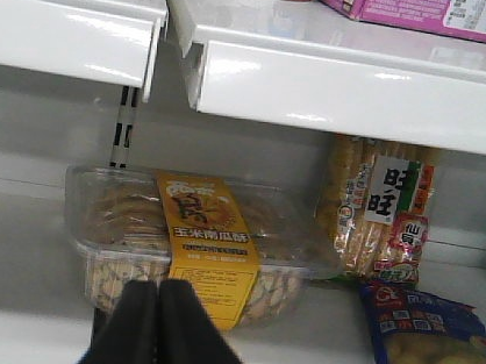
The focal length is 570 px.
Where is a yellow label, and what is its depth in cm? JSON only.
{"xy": [190, 237], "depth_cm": 47.7}
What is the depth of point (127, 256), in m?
0.46
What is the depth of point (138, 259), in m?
0.46
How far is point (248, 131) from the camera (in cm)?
64.0
